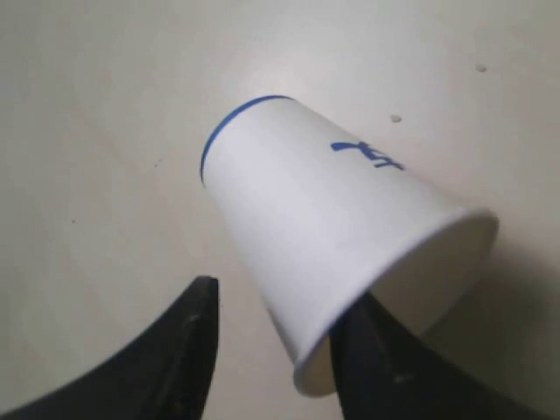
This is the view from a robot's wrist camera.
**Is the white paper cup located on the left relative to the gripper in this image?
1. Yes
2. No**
2

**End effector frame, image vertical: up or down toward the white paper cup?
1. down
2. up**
2

